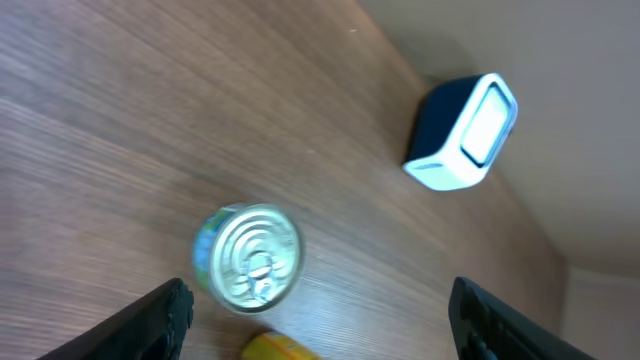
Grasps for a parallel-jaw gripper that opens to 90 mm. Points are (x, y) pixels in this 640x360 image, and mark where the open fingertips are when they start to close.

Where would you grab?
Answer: [[222, 315], [266, 198]]

